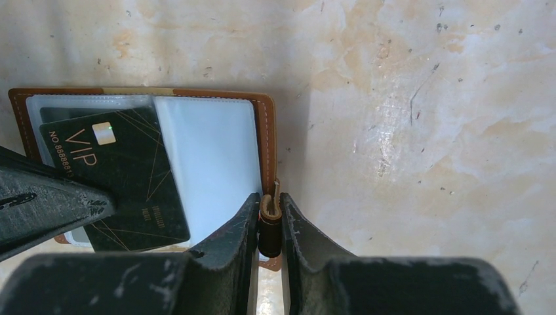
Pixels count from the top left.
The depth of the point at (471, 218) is 15.6 centimeters.
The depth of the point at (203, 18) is 14.2 centimeters.
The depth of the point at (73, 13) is 14.9 centimeters.
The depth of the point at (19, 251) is 13.8 centimeters.
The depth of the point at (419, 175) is 15.2 centimeters.
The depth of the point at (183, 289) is 3.4 centimeters.
